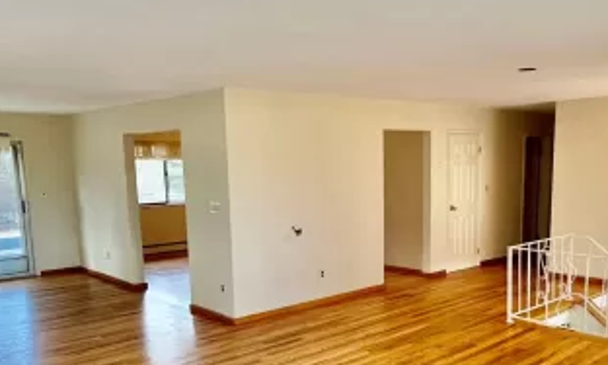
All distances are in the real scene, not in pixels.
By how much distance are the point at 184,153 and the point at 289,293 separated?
182 centimetres

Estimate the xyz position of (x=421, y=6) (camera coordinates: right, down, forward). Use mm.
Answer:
(536, -776, 2552)

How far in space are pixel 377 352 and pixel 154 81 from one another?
9.56ft

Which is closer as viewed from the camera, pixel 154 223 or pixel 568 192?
pixel 568 192

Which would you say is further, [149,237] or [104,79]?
[149,237]

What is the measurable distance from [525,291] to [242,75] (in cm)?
438

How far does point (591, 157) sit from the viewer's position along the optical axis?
22.4 feet

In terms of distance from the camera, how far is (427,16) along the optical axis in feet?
8.93

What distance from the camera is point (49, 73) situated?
14.2 feet

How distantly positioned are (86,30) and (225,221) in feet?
9.05

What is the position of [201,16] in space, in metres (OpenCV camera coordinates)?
(-0.47, -0.76, 2.72)

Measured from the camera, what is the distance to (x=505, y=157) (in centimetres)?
828

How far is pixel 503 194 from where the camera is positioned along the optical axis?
8304 millimetres

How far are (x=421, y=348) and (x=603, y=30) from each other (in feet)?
9.21

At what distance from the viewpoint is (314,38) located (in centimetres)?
318

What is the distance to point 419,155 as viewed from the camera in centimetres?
735

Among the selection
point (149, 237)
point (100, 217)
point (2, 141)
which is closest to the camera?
point (2, 141)

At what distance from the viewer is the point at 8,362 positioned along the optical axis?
4737mm

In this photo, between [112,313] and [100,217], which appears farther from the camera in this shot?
[100,217]

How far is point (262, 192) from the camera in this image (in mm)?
5595

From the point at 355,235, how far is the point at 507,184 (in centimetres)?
317

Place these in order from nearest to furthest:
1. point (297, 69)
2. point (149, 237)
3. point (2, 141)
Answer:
point (297, 69) < point (2, 141) < point (149, 237)

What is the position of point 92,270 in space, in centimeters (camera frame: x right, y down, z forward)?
(-305, 130, 835)
